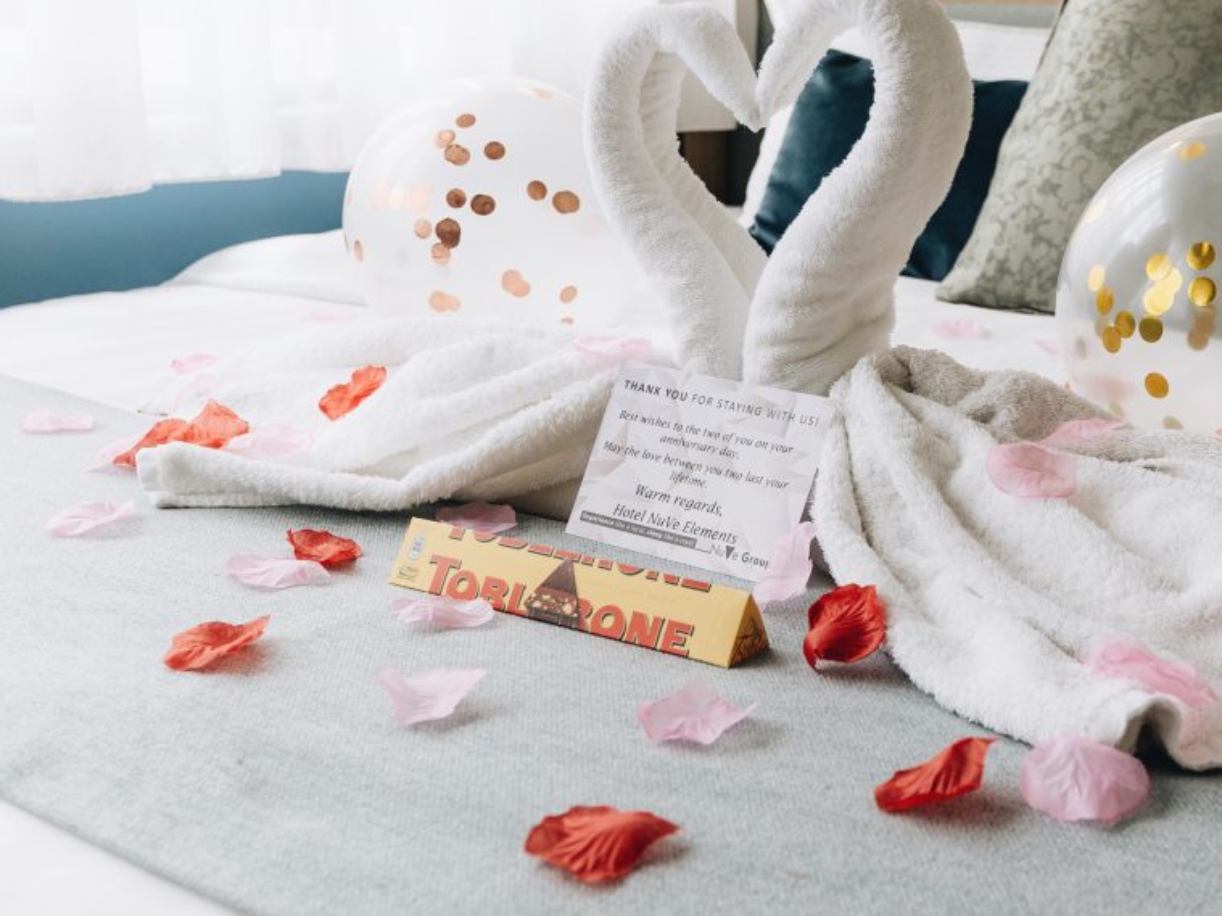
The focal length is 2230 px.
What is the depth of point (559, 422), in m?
1.335
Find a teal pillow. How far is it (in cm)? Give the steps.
Location: (842, 129)
Opposite edges: (780, 148), (994, 168)
Size in the image = √((994 - 780)² + (168 - 148)²) = 215 px
Real size ≈ 20.0 cm
Depth = focal length · real size / size in the image = 2230 · 20.0 / 215 = 207.4 cm
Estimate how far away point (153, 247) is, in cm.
218.3
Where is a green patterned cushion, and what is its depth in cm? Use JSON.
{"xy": [1176, 81], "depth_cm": 180.0}
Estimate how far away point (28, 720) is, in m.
1.105
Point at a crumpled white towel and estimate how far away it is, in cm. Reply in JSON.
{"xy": [1110, 565], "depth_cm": 118.1}
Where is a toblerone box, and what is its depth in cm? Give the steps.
Location: (585, 591)
Opposite edges: (400, 552), (765, 635)
Size in the image = √((765 - 400)² + (635 - 552)²) = 374 px
Real size ≈ 20.4 cm
Depth = focal length · real size / size in the image = 2230 · 20.4 / 374 = 121.6 cm
